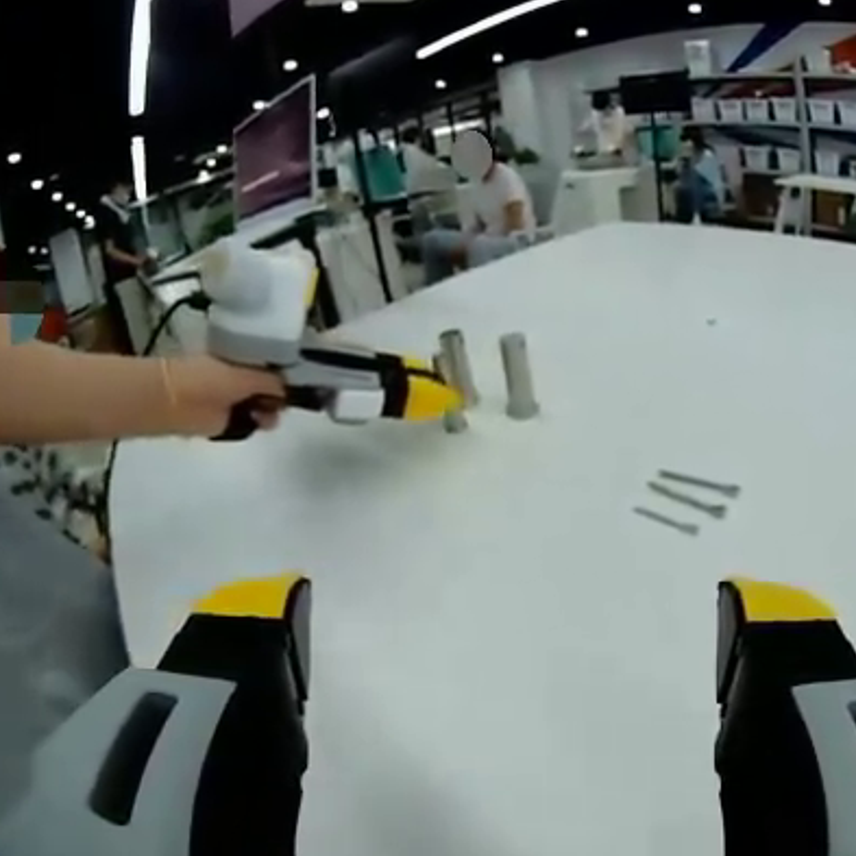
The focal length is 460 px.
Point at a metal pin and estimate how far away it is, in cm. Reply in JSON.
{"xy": [523, 406], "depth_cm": 35.6}
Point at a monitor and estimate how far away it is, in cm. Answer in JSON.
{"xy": [275, 142], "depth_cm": 70.3}
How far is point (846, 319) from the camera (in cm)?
42.7
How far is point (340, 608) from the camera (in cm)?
21.4
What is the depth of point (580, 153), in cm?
457.8
